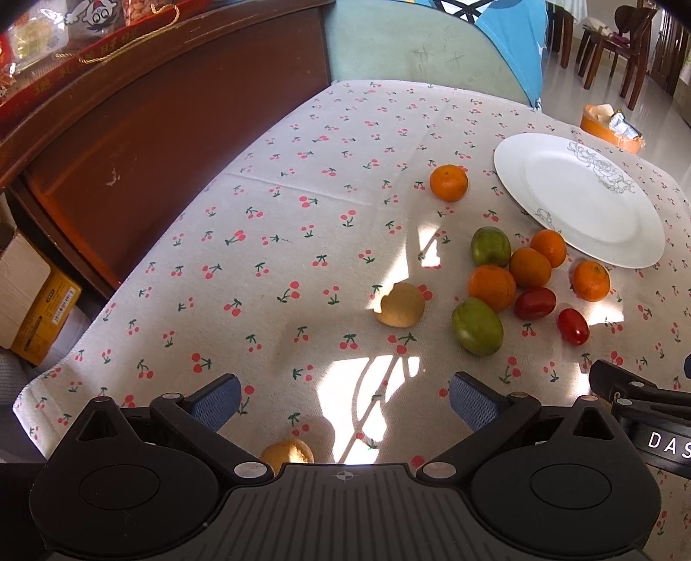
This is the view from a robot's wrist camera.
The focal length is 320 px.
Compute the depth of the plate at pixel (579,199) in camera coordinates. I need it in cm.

About 24.6 cm from the camera.

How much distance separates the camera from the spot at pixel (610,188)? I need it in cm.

Its depth is about 25.4 cm.

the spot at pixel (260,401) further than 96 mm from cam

Yes.

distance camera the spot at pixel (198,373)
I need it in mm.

Its depth is about 191 mm.

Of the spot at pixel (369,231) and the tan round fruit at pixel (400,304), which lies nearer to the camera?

Should be the tan round fruit at pixel (400,304).

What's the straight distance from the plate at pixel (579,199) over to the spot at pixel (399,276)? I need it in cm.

Estimated: 21.1 cm.

